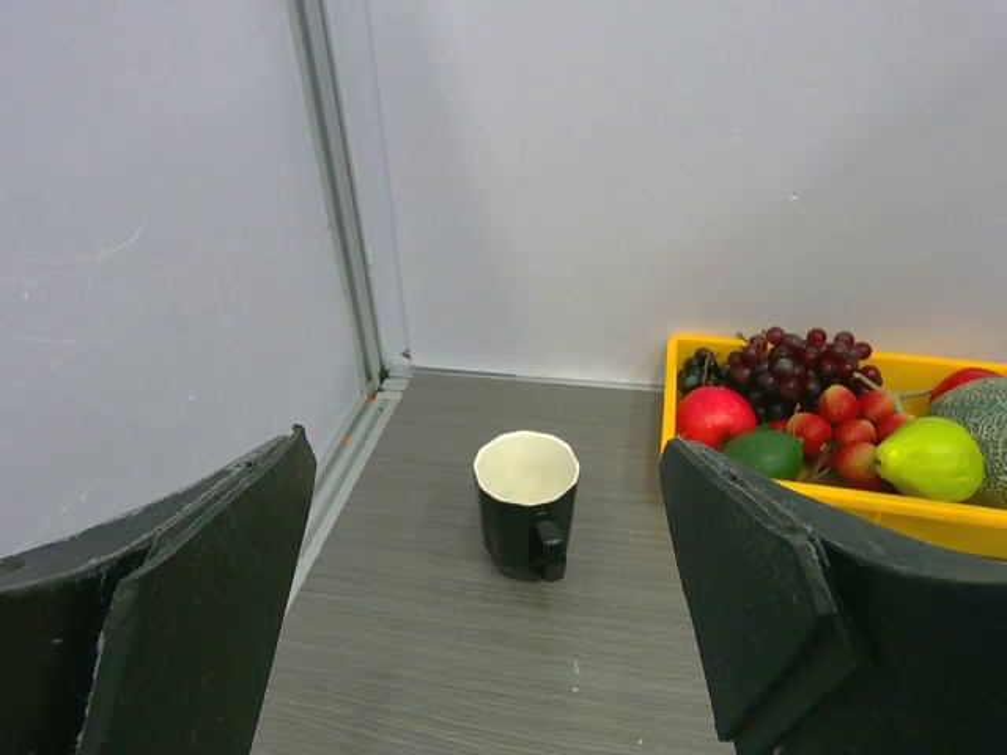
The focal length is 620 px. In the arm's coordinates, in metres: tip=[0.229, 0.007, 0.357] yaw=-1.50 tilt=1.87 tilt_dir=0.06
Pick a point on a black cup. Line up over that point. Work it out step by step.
Black cup: at (526, 471)
Going straight down, the gripper lands: below the picture
Offset right in the picture: about 0.017 m
Offset up in the picture: about 0.282 m
Picture right, in the arm's axes = (cos(yaw), sin(yaw)) = (cos(-1.50), sin(-1.50)) = (0.071, -0.997)
Picture up, in the arm's axes = (-sin(yaw), cos(yaw)) = (0.997, 0.071)
Move = offset right * picture right + offset up * picture up = 0.017 * (0.071, -0.997) + 0.282 * (0.997, 0.071) = (0.282, 0.003) m
Goal = tip + move = (0.229, 0.007) + (0.282, 0.003) = (0.511, 0.010) m
Length of the move = sqrt(0.282^2 + 0.003^2) = 0.282 m
Lined up to begin with (within 0.02 m)? 0.282 >= 0.02, so no
